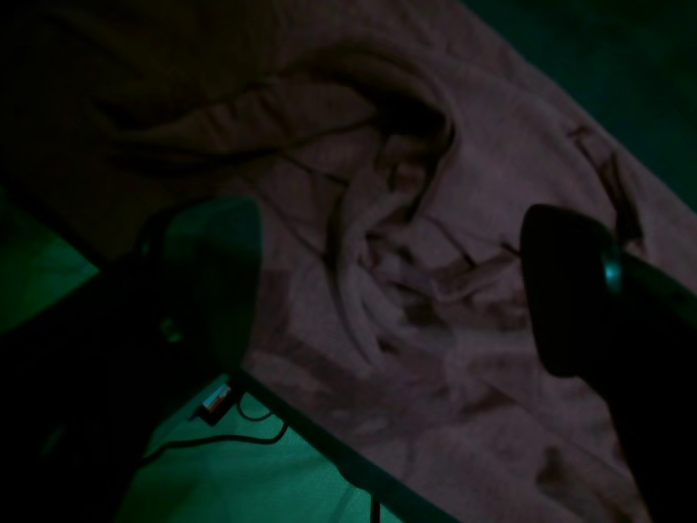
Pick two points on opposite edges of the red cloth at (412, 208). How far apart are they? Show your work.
Real span ≈ 21.5 cm
Endpoints: (268, 387), (529, 64)
Apparent span = sqrt((529 - 268)^2 + (387 - 64)^2) = 415 px
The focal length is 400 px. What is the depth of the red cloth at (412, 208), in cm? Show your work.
Depth = focal length * real span / apparent span = 400 * 21.5 / 415 = 20.7 cm
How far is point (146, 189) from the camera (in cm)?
20.1
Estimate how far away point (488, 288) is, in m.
0.208
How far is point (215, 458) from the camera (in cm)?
96.4
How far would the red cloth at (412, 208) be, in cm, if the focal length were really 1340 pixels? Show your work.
Depth = focal length * real span / apparent span = 1340 * 21.5 / 415 = 69.4 cm
